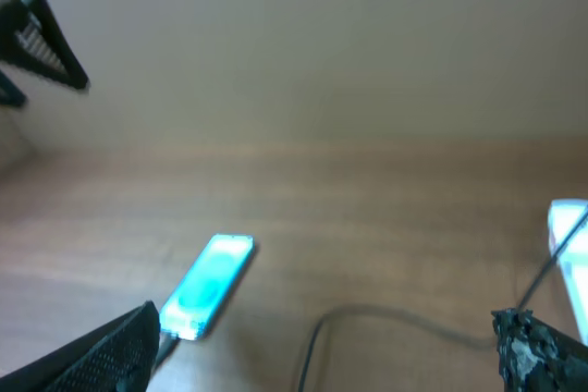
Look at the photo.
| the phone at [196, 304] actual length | 15.1 centimeters. |
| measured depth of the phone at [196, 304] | 40.9 centimeters. |
